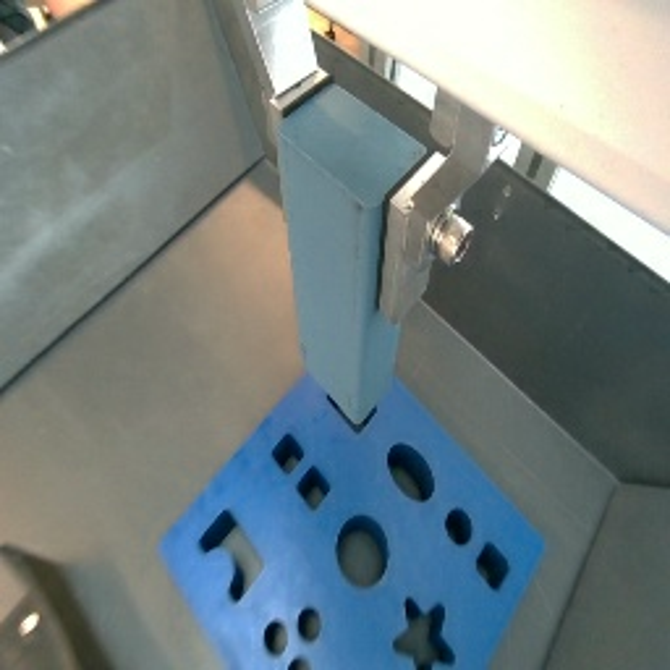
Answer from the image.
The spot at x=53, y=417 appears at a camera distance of forty-two centimetres.
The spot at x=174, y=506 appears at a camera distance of thirty-nine centimetres.
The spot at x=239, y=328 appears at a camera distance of forty-seven centimetres.
